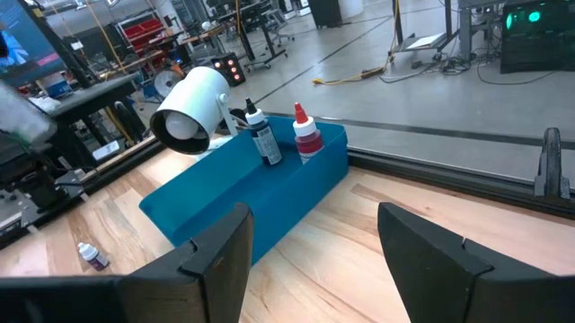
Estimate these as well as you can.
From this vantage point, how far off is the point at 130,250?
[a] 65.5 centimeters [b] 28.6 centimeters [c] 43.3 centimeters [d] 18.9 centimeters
c
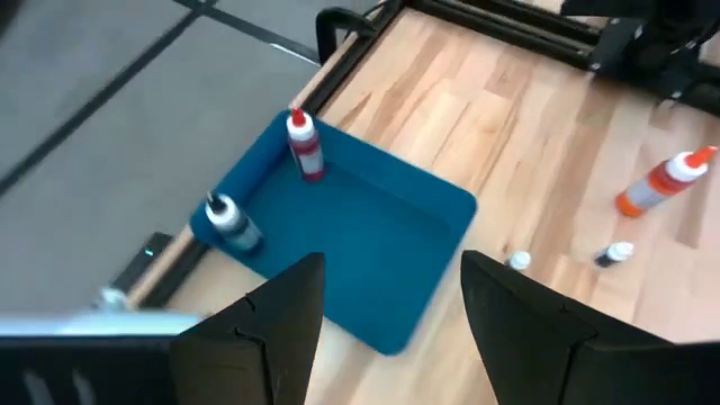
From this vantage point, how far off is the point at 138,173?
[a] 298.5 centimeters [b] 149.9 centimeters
b
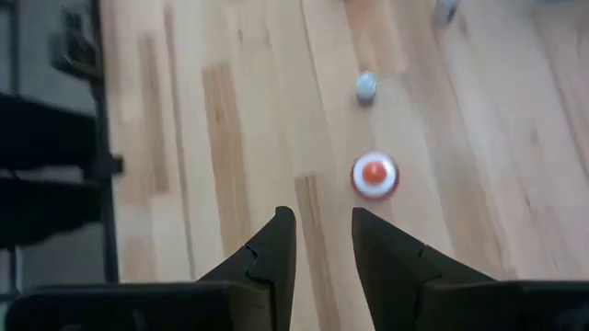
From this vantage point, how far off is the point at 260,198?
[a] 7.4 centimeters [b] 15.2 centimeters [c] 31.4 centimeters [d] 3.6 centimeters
c
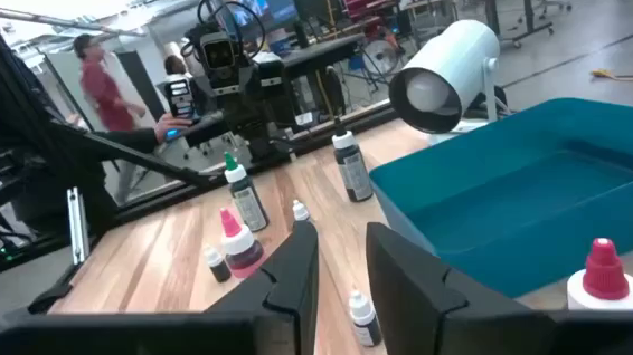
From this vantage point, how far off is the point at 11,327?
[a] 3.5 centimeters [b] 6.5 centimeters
a
